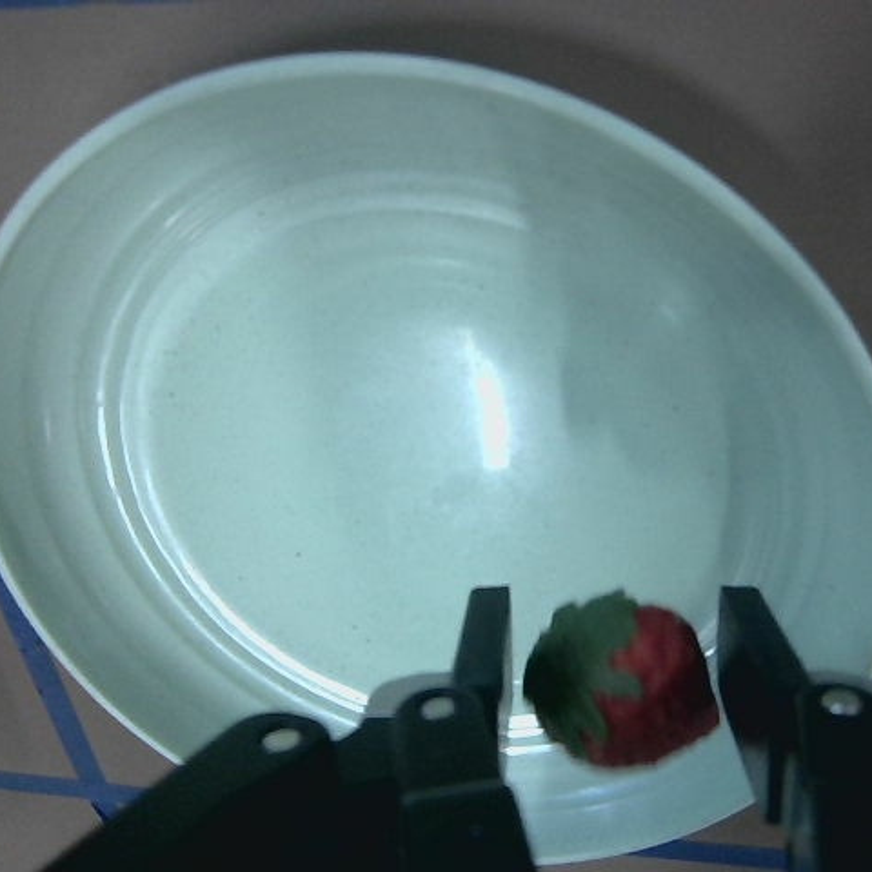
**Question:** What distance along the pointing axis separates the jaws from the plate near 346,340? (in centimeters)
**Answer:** 2.8

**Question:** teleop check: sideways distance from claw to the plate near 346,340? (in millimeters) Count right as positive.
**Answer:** -56

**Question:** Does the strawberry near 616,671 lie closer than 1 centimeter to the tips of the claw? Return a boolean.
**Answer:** False

